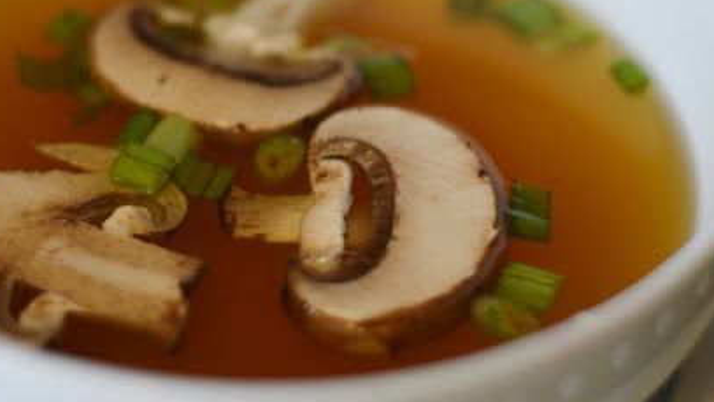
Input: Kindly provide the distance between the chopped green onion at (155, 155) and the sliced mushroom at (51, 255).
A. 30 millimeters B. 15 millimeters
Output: A
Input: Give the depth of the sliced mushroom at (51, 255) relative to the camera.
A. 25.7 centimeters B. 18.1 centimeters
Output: A
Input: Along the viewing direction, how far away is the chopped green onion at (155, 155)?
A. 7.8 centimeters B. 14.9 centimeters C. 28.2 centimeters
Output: C
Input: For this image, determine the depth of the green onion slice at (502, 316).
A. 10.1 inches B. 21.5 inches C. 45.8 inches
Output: A
